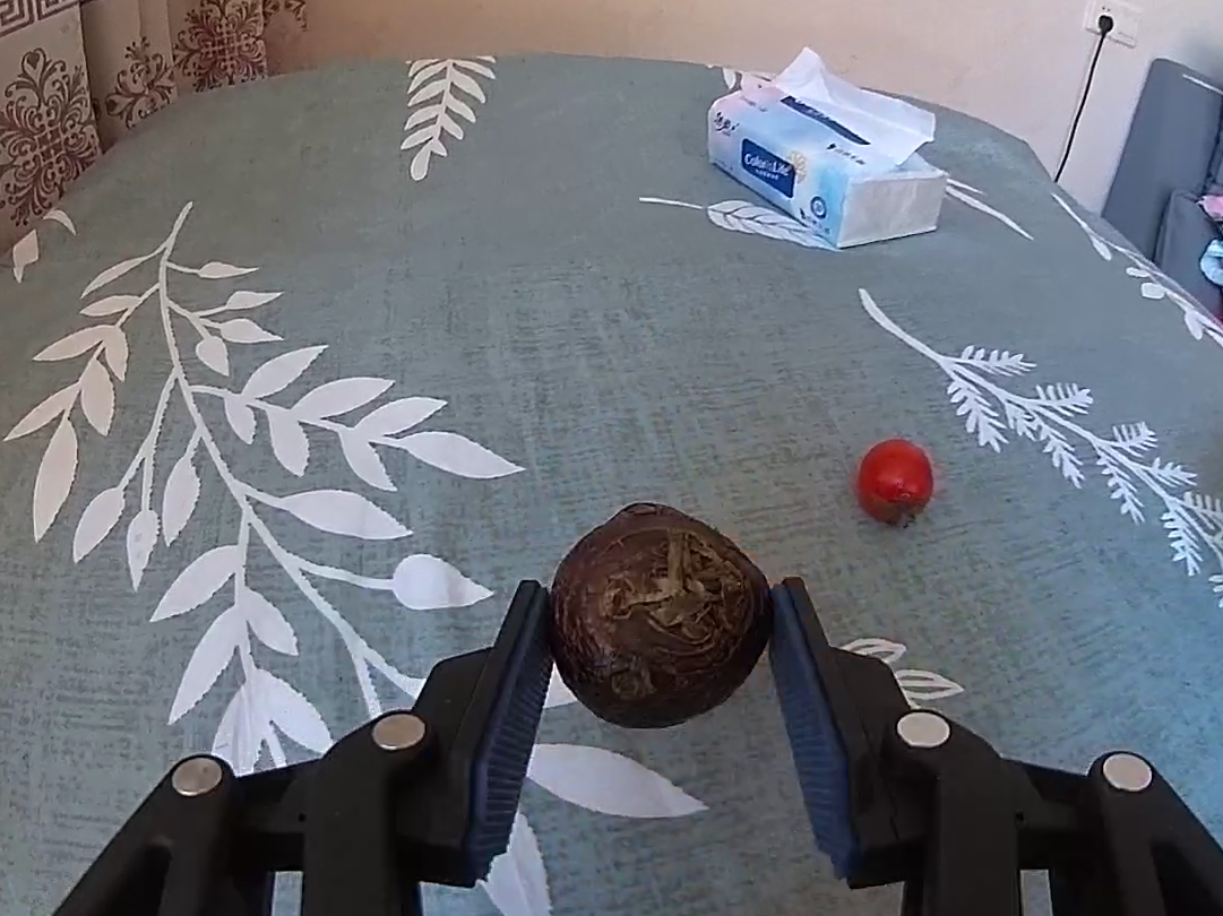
Answer with the object that is smaller in real life, the brown round fruit near 657,605 or the tissue box near 790,152.
Answer: brown round fruit
Direction check: does moving the red tomato near 896,473 to the brown round fruit near 657,605 mean going left or right in the image?
Answer: left
Using the red tomato near 896,473 as the baseline, is the brown round fruit near 657,605 farther from the camera or closer to it?
Answer: closer
Which is it for the tissue box near 790,152 to reach the red tomato near 896,473: farther from the camera, or closer to it?
Answer: closer
